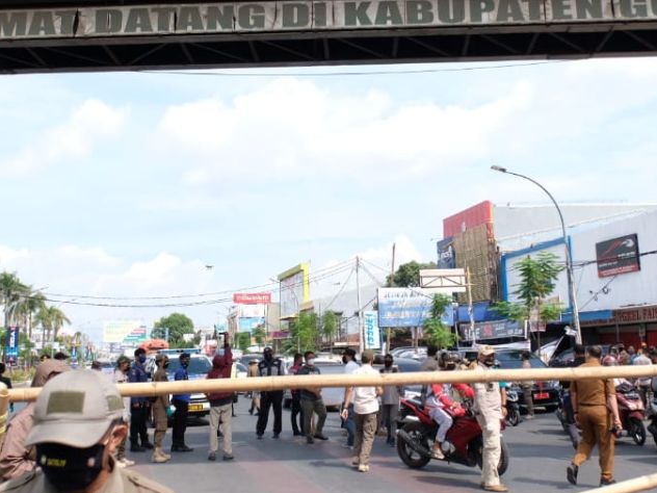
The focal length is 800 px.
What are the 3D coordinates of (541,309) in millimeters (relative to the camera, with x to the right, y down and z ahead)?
(11973, 3512, 44909)

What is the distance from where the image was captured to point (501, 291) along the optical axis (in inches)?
2216

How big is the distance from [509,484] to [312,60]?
6266 mm

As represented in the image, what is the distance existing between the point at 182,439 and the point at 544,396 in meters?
8.97

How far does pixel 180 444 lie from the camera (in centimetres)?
1429

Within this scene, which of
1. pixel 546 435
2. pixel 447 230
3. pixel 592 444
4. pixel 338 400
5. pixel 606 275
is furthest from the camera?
pixel 447 230

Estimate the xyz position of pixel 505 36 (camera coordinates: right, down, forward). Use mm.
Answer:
(2415, -2845, 10626)

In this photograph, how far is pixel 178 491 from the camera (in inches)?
389

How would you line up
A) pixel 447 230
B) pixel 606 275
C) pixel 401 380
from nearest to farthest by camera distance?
1. pixel 401 380
2. pixel 606 275
3. pixel 447 230

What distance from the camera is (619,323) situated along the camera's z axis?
4206cm

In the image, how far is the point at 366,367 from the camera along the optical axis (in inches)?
502

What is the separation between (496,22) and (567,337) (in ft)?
42.1

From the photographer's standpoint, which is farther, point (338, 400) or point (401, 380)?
point (338, 400)

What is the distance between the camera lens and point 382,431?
17277 millimetres

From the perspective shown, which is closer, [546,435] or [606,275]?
[546,435]

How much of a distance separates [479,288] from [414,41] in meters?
52.0

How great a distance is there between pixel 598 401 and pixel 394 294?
55130 mm

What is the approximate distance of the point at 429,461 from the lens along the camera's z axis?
1246 cm

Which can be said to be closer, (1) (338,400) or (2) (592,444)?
(2) (592,444)

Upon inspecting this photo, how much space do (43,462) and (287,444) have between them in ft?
42.9

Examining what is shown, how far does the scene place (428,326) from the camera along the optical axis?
2249 inches

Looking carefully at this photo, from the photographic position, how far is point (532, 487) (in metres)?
10.2

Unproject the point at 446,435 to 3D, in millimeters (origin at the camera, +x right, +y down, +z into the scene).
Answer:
(1645, 2592, 11260)
